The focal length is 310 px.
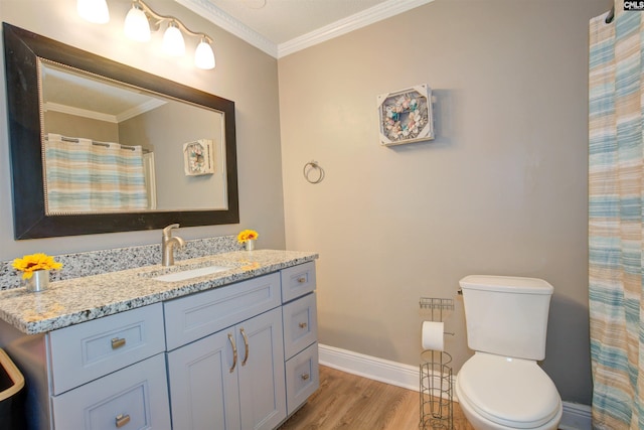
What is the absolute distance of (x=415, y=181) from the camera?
6.31ft

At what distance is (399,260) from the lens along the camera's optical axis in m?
2.00

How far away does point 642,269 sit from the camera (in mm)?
936

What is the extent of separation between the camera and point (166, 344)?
42.1 inches

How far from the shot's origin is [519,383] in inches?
50.7

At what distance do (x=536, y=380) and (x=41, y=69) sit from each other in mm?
2414

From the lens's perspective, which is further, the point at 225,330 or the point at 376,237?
the point at 376,237

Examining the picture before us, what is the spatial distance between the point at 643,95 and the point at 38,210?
7.10 feet

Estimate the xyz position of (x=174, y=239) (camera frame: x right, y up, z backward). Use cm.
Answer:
(-75, -12, -156)

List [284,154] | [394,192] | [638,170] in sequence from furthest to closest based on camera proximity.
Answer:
[284,154] → [394,192] → [638,170]

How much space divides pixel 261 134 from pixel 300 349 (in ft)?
4.95

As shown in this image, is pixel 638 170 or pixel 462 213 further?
pixel 462 213

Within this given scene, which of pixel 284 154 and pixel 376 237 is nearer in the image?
pixel 376 237

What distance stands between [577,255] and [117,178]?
230 centimetres

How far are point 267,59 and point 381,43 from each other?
2.88 feet

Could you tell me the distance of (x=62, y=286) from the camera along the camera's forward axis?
117 centimetres

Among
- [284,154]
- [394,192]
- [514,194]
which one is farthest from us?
[284,154]

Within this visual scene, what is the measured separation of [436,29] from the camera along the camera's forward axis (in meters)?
1.82

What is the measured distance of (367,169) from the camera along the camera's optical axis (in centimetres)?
209

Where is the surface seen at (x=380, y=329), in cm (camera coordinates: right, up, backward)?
(40, -79, -209)

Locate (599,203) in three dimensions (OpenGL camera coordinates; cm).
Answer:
(124, 5, -137)

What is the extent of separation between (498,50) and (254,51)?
1.58 metres

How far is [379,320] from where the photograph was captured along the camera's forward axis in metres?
2.10
